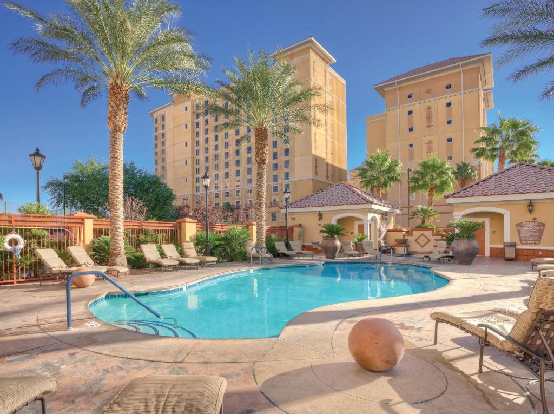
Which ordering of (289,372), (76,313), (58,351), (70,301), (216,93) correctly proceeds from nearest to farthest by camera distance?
1. (289,372)
2. (58,351)
3. (70,301)
4. (76,313)
5. (216,93)

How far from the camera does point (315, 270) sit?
14398 millimetres

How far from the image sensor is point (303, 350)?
12.9 feet

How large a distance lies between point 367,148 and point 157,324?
52.8 meters

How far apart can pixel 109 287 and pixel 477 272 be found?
1221 centimetres

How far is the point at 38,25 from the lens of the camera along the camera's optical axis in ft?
34.0

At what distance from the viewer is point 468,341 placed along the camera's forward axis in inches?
168

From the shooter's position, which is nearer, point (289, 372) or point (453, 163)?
point (289, 372)

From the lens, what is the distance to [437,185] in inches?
1123

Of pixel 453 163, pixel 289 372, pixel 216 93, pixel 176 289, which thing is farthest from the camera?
pixel 453 163

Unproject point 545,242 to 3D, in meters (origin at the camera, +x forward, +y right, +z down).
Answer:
(15.56, 13.42, 1.79)

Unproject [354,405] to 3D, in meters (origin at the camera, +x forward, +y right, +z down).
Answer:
(2.69, 0.67, 1.71)

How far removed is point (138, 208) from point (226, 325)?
68.5 ft

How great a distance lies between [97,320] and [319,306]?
503 centimetres

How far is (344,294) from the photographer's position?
30.8 ft

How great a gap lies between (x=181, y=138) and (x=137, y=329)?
231ft

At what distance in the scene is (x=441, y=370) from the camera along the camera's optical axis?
334 centimetres

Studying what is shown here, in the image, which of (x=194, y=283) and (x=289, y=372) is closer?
(x=289, y=372)

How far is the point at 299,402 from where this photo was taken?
2723 millimetres

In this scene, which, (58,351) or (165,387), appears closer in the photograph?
(165,387)

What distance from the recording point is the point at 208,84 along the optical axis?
14.0m

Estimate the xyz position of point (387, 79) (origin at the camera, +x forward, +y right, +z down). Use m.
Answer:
(50.22, 17.88, -20.54)

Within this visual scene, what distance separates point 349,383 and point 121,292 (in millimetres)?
6943
